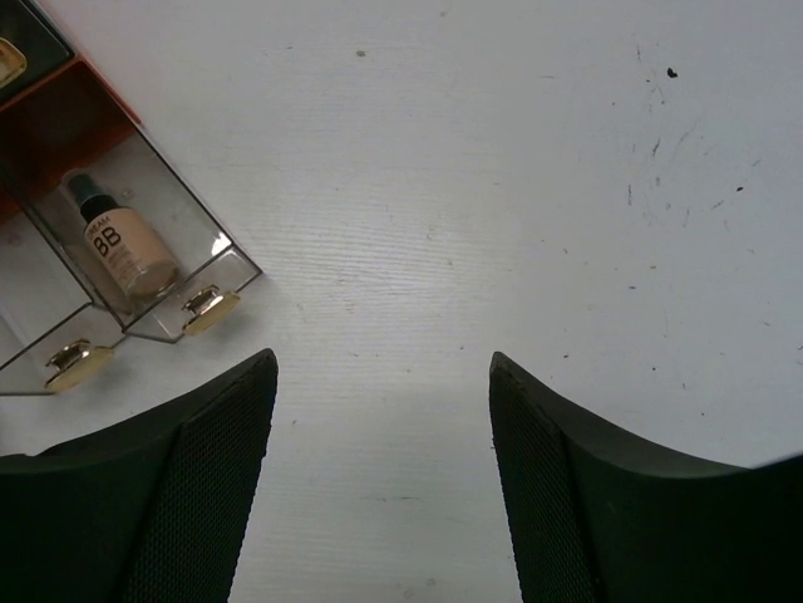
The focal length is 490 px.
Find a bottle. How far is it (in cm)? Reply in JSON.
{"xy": [132, 251], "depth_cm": 30.5}
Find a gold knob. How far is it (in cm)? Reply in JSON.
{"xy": [210, 304], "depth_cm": 29.2}
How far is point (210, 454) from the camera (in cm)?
9.9
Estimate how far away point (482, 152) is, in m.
0.361
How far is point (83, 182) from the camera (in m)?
0.324
